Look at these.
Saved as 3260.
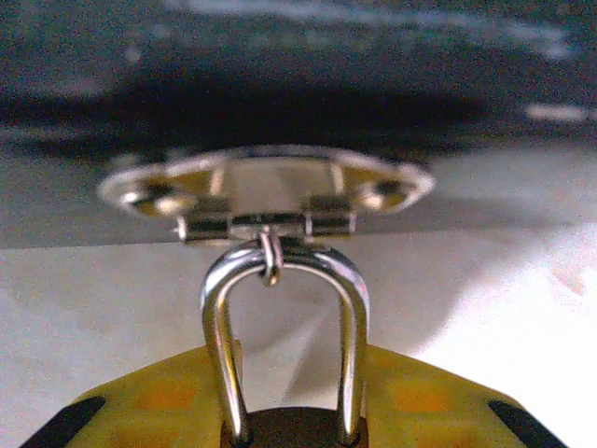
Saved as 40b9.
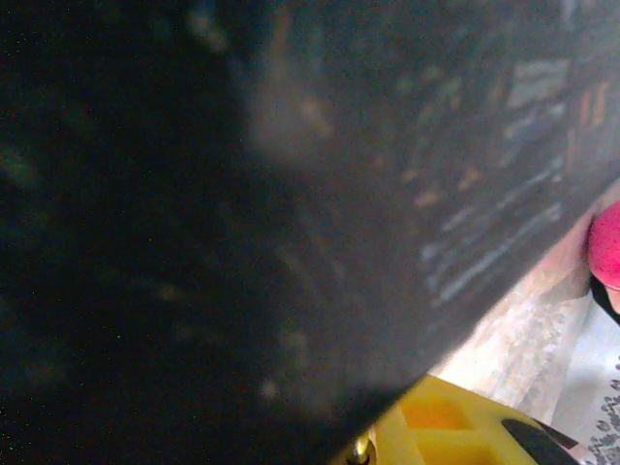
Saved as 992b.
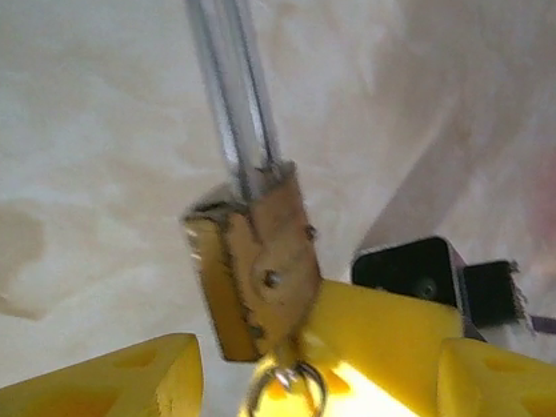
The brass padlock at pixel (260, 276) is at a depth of 89 millimetres.
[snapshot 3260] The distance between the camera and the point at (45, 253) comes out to 95 millimetres.
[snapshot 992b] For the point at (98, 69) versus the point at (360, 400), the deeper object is the point at (98, 69).
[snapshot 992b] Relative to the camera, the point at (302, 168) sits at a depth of 183 millimetres.
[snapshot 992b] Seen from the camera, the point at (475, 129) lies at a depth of 261 millimetres.
